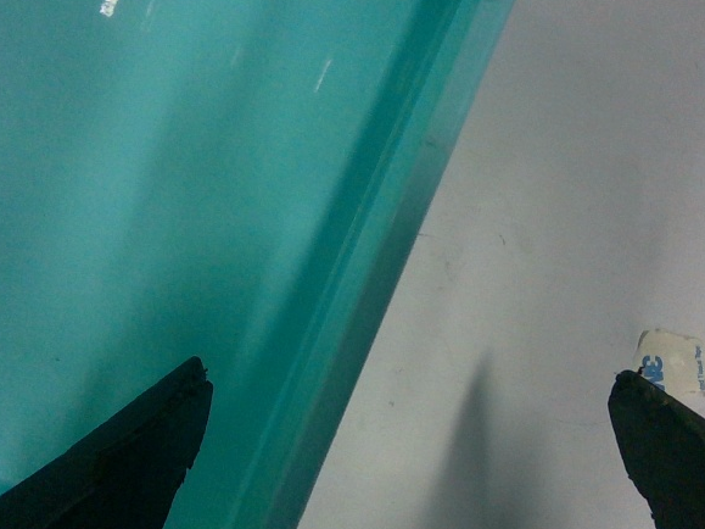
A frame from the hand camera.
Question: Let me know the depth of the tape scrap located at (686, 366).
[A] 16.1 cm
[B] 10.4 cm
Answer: [A]

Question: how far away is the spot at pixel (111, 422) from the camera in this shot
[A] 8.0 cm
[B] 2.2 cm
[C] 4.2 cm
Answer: [A]

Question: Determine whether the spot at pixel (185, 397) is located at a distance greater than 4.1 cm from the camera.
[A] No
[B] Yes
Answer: [B]

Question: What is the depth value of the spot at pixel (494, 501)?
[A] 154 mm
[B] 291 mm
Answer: [A]

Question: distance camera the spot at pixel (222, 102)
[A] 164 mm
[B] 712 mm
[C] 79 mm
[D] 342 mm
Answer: [A]

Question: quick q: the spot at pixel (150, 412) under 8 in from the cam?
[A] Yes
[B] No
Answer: [A]

